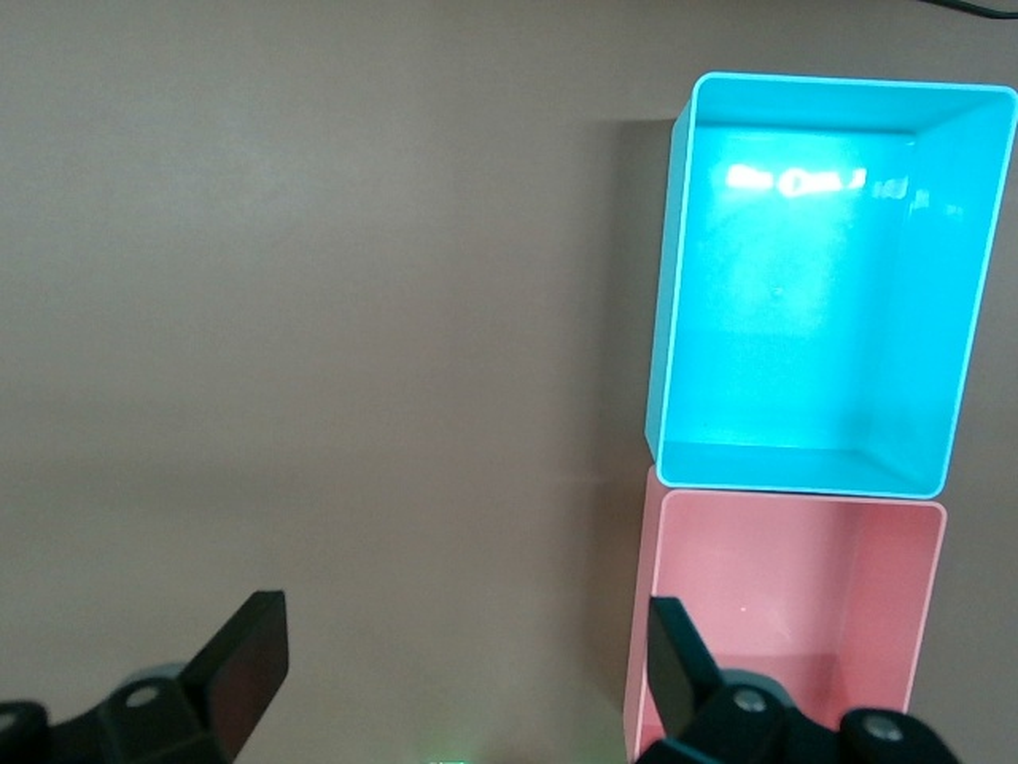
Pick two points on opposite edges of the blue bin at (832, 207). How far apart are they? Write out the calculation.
Physical size ≈ 32.5 cm
Opposite edges: (810, 491), (848, 80)
Apparent size = sqrt((848 - 810)^2 + (491 - 80)^2) = 413 px
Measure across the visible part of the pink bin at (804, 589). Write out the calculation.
Physical size ≈ 24.8 cm
Opposite edges: (636, 613), (918, 646)
Apparent size = sqrt((918 - 636)^2 + (646 - 613)^2) = 284 px
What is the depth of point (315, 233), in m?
0.570
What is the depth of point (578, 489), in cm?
61.5
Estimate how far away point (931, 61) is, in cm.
53.4
